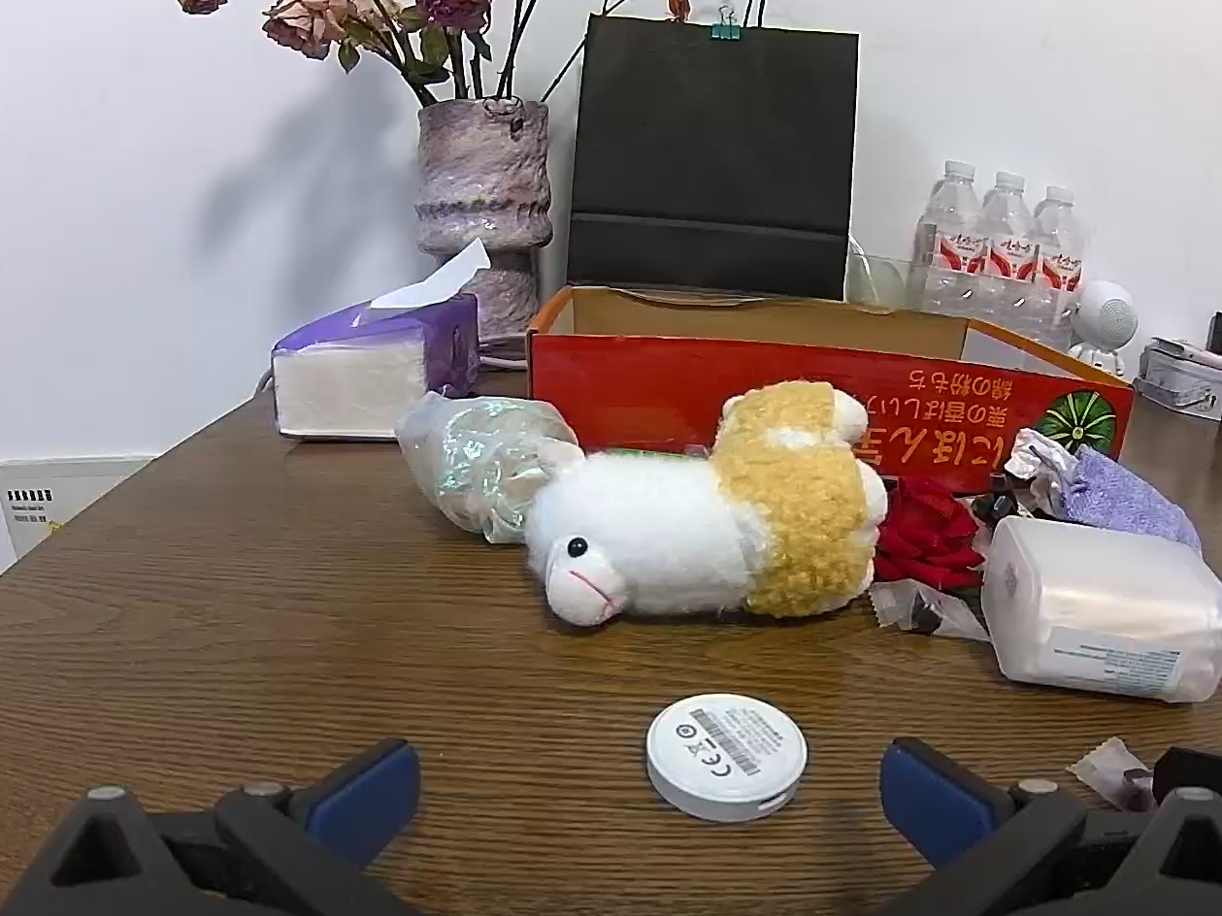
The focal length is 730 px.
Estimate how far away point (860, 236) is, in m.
0.71
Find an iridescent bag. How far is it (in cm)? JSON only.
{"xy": [482, 457], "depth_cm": 26.3}
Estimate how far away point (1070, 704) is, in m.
0.21
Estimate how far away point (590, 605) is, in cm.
22.8
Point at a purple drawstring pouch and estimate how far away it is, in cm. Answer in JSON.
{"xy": [1133, 496], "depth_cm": 29.7}
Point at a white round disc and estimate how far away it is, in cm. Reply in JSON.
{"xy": [727, 755], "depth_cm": 17.6}
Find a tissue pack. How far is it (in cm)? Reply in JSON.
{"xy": [376, 370], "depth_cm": 38.2}
